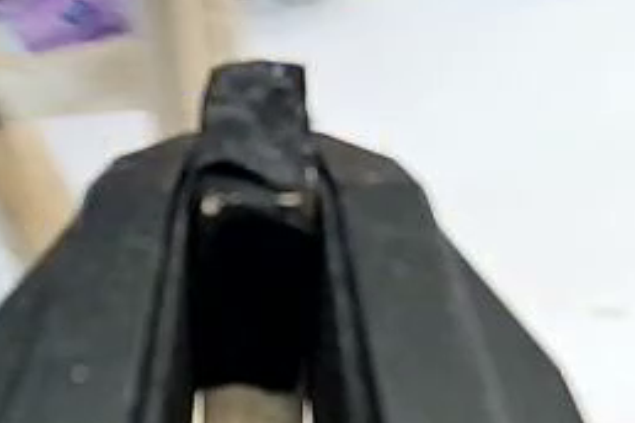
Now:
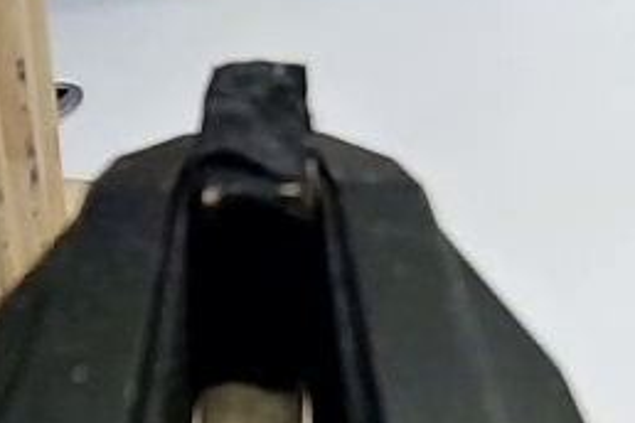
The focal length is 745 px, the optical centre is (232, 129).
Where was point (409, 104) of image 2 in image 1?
[589, 133]
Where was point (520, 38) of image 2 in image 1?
out of view
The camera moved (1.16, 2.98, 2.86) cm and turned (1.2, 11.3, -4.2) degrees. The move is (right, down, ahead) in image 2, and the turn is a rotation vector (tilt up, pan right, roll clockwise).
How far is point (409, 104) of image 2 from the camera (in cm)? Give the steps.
Same point in image 1: (589, 133)
Lens distortion: small
Corrected for the turn = (589, 133) rotated by (-1.2, -11.3, 4.2) degrees = (421, 167)
Disparity in y = 167 − 104 = 63 px
Pixels from centre = 167 − 129 = 38 px
Depth = (focal length × move down − pixels from centre × move ahead) ÷ disparity = (745 × 2.98 − 38 × 2.86) ÷ 63 = (2220.1 − 108.68) ÷ 63 = 2111.42 ÷ 63 = 33.5 cm
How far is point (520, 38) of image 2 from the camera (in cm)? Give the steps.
Same point in image 1: out of view, so can't triangulate
Depth ≈ 36.1 cm
